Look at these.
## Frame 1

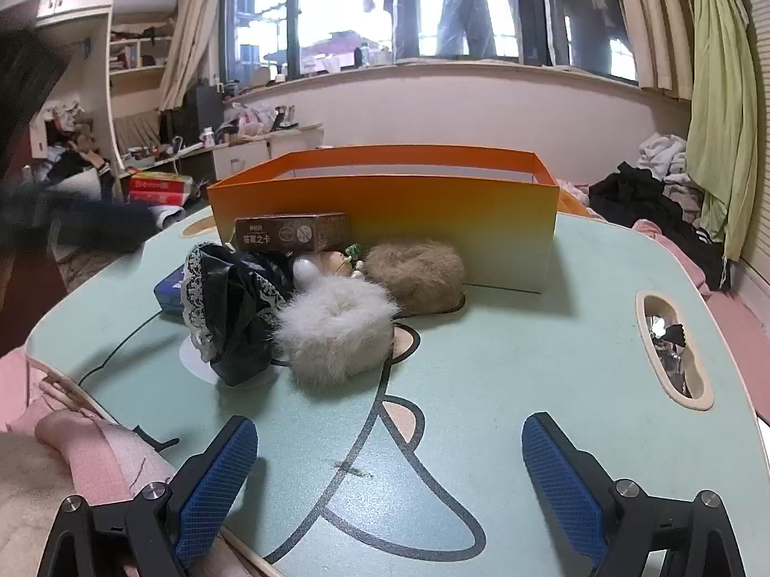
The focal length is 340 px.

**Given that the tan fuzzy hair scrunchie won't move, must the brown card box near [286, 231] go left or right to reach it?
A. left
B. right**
B.

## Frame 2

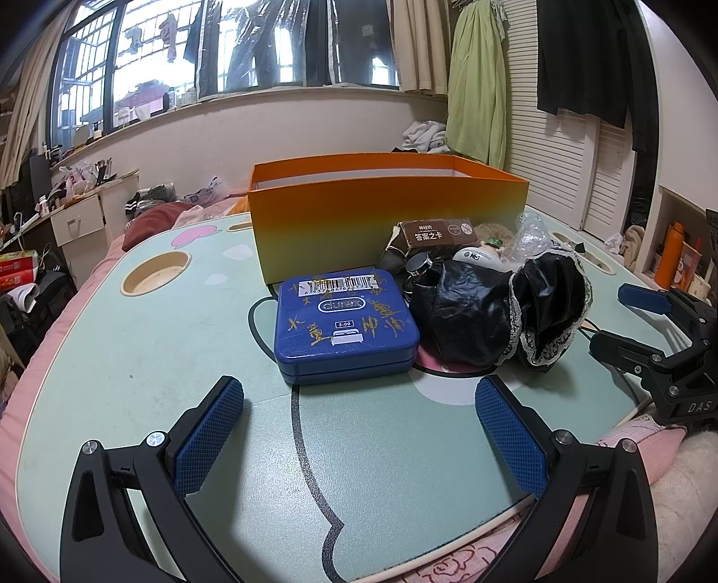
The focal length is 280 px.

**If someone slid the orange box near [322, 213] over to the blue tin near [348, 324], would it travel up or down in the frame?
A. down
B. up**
A.

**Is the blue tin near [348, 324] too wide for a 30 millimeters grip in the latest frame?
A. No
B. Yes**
B.

